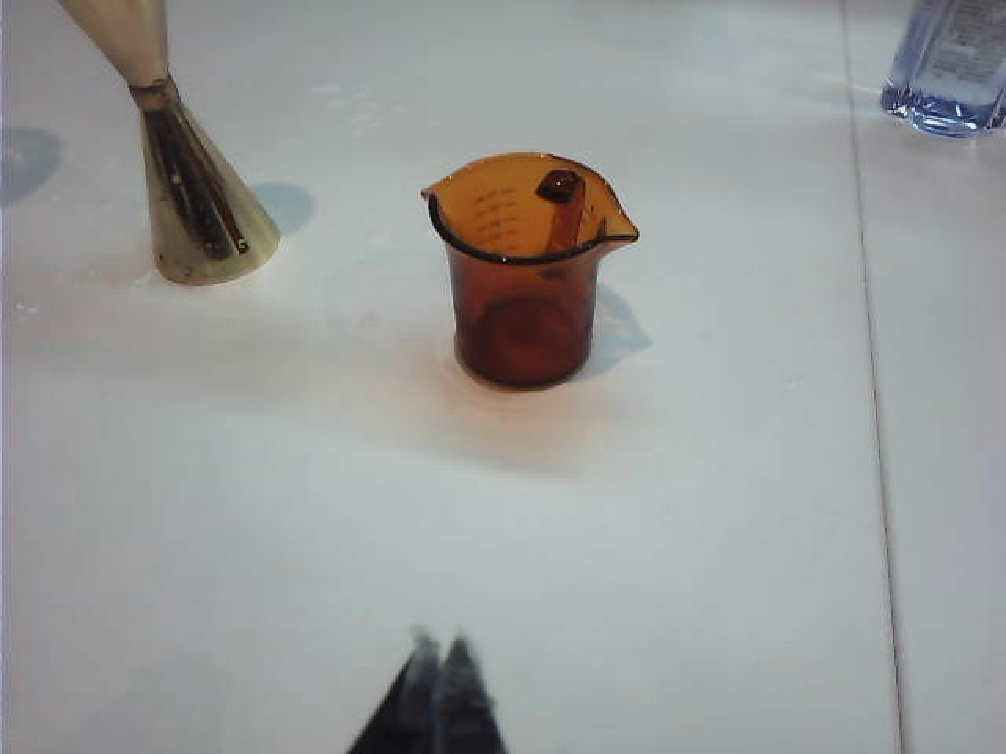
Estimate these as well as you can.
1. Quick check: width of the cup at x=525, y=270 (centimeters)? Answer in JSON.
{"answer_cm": 5.3}
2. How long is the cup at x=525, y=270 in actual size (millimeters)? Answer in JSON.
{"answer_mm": 80}
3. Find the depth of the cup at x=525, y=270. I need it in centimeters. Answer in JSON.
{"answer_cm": 21.2}
